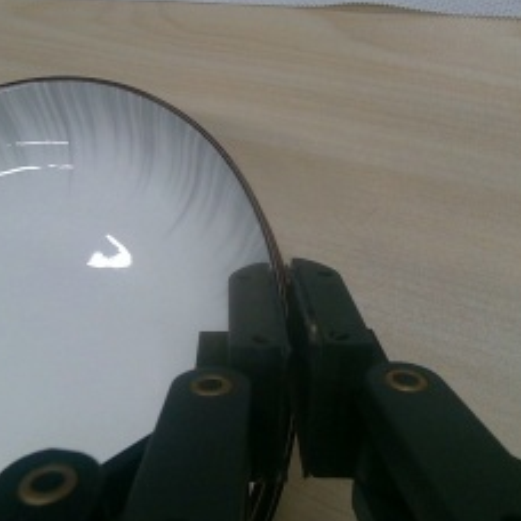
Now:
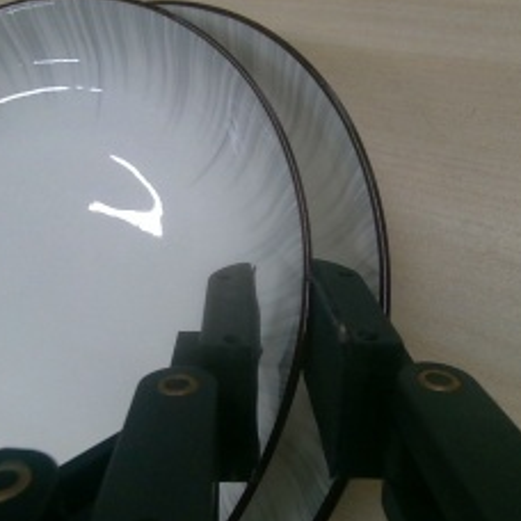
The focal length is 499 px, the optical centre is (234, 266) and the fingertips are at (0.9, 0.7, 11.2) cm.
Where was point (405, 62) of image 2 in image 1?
[319, 164]
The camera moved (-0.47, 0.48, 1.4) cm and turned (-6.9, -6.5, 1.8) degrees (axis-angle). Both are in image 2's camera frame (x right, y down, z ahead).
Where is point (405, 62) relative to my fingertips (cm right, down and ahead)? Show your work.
Same point in image 1: (319, 164)
Lens distortion: small
Without the rotation = (319, 164) rotated by (6.9, 6.5, -1.8) degrees = (378, 92)
Shift in y = 92 - 62 = 30 px
Pixels from centre = 92 - 266 = -174 px
Depth = (focal length * move down - pixels from centre * move ahead) / shift = (499 * 0.48 - (-174) * 1.4) / 30 = (239.52 - (-243.6)) / 30 = 483.12 / 30 = 16.1 cm
Right of the camera = (x - centre x) * depth / focal length = (405 - 234) * 16.1 / 499 = 5.5 cm
Down from the camera = (y - centre y) * depth / focal length = (62 - 266) * 16.1 / 499 = -6.6 cm
From the fingertips = (right, down, depth) - fingertips = (5.5, -6.6, 16.1) - (0.9, 0.7, 11.2) = (4.6, -7.3, 4.9) cm
Would the fingertips close on that exact spot? no
